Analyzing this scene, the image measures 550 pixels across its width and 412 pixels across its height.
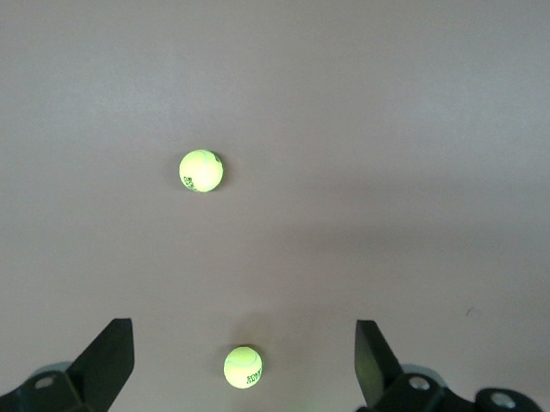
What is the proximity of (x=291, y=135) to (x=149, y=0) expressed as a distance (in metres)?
0.310

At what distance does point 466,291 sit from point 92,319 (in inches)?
26.93

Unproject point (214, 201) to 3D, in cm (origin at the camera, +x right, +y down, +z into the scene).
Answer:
(-10.4, -0.8, 64.7)

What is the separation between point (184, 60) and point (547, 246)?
71.1 centimetres

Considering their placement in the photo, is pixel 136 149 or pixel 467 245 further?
pixel 467 245

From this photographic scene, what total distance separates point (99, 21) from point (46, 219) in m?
0.343

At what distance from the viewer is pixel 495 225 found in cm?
67.2

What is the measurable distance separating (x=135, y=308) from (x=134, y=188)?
22.0 centimetres

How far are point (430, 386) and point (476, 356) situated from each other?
74.1cm

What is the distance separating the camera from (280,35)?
59.8 centimetres

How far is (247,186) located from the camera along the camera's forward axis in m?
0.644

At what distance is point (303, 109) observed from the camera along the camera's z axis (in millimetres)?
622

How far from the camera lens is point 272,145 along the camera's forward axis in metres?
0.632

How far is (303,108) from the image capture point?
0.622 metres

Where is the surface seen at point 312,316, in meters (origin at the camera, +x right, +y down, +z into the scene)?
(0.069, 0.202, 0.693)

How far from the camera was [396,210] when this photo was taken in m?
0.660

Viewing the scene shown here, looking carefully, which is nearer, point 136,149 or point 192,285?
point 136,149

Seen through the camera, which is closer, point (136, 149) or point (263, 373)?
point (136, 149)

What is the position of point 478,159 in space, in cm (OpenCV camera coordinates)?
(34.8, -7.9, 64.7)

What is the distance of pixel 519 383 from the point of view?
0.734m

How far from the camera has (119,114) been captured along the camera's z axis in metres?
0.614
